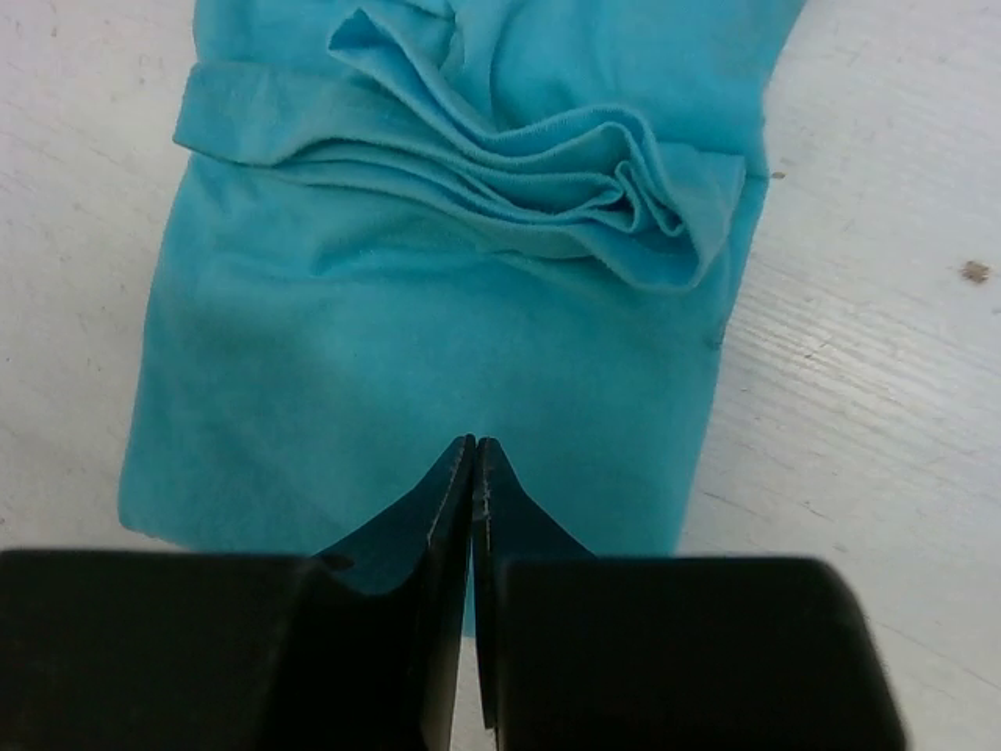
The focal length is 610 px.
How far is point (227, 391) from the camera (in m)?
0.198
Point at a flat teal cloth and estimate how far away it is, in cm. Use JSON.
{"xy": [438, 344], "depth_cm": 18.1}
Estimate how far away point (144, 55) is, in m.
0.214
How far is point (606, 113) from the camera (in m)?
0.141
